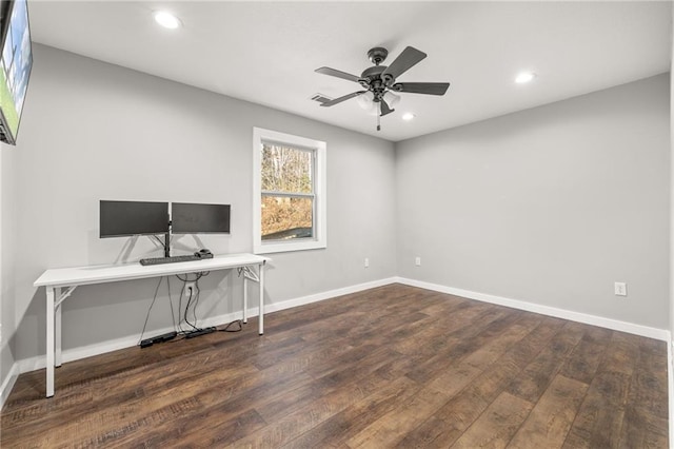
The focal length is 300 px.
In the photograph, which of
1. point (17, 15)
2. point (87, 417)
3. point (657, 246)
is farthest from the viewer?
point (657, 246)

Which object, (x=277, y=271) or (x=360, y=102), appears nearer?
(x=360, y=102)

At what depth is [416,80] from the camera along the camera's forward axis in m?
2.97

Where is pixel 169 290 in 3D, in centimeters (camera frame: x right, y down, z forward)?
(-166, 65, 296)

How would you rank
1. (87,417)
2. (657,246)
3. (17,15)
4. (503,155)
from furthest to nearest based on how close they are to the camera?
(503,155) → (657,246) → (87,417) → (17,15)

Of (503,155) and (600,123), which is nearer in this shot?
(600,123)

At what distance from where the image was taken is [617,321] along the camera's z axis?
10.2ft

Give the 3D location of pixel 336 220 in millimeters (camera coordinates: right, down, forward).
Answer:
(-8, -55, 4453)

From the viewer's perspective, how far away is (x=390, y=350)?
8.65 ft

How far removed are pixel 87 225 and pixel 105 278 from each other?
2.42 feet

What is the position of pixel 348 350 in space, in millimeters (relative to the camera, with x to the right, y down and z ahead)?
(97, 1108, 2631)

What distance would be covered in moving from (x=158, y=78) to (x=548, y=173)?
4.39 meters

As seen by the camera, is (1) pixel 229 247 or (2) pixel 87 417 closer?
(2) pixel 87 417

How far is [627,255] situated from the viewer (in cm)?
306

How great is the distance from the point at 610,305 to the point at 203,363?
4.04 m

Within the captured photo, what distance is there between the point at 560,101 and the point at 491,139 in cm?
83

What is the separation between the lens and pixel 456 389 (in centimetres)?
204

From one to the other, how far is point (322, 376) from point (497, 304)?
113 inches

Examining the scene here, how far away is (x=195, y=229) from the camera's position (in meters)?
2.87

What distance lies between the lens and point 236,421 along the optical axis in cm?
172

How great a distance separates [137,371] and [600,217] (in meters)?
4.60

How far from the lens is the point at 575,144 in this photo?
3361mm

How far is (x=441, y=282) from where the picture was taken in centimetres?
468
